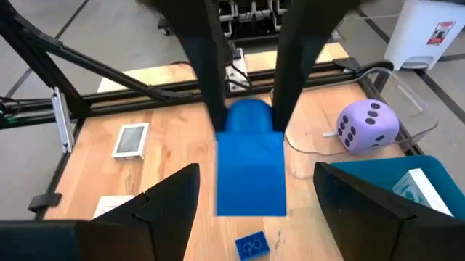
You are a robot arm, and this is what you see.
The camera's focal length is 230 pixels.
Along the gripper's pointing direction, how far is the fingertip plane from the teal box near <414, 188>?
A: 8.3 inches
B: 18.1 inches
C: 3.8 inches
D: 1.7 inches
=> A
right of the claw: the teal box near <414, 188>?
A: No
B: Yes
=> B
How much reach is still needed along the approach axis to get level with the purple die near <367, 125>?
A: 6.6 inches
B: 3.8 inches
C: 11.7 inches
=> C
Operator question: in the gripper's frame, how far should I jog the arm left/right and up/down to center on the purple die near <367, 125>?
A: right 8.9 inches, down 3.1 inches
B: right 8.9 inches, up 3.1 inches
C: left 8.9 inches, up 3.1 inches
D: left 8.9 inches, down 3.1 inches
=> A
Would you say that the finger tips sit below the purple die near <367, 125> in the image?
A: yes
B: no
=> A
